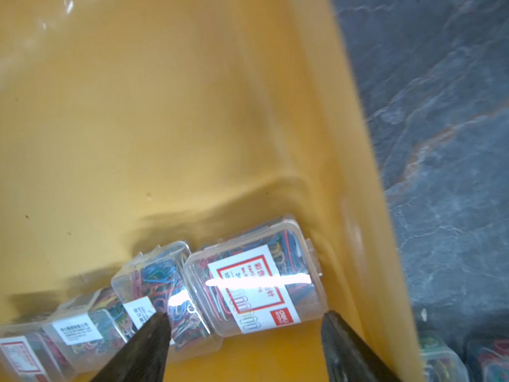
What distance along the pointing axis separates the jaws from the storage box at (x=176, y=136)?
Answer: The gripper's remaining advance to be level with the storage box at (x=176, y=136) is 6.6 cm.
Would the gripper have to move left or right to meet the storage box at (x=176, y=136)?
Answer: With respect to the fingers, the storage box at (x=176, y=136) is located on the left.
